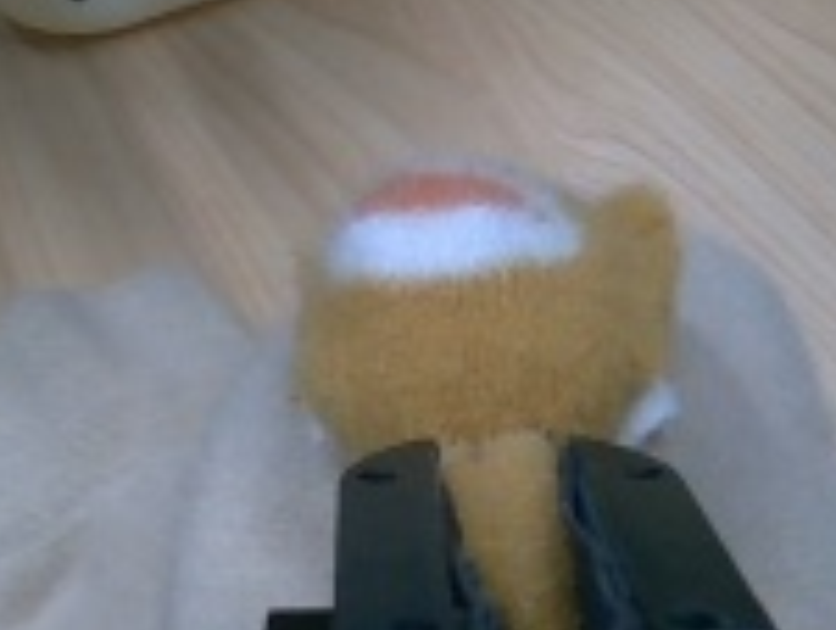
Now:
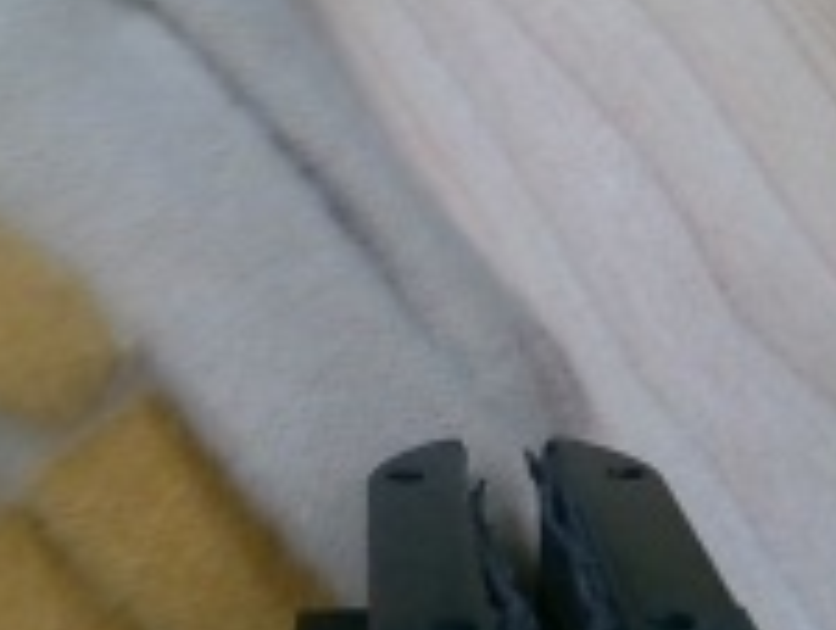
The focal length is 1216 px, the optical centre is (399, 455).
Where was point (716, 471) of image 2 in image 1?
out of view
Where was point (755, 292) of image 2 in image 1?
out of view
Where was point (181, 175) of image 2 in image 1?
out of view
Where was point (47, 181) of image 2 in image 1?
out of view
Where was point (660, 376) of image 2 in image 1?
out of view
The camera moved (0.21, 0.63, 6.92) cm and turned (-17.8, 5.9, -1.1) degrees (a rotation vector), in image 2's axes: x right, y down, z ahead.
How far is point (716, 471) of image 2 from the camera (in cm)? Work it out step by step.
Match in image 1: out of view, so can't triangulate
Estimated depth: about 14.8 cm
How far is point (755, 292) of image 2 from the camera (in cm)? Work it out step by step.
Match in image 1: out of view, so can't triangulate
Estimated depth: about 15.5 cm
